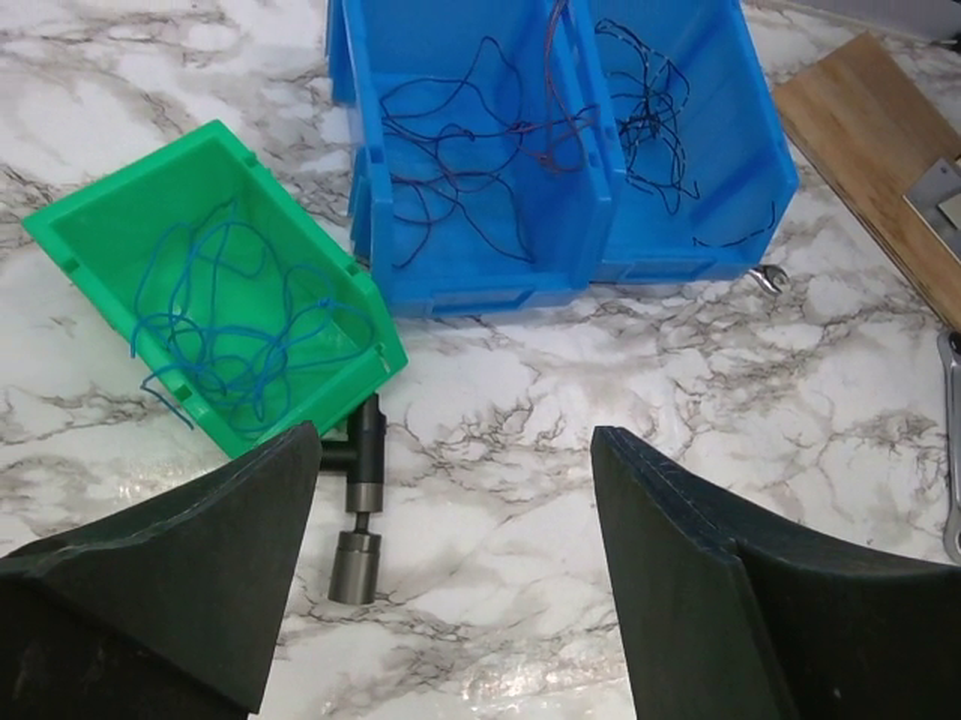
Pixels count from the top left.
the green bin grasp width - 0.119 meters
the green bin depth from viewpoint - 0.319 meters
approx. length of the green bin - 0.182 meters
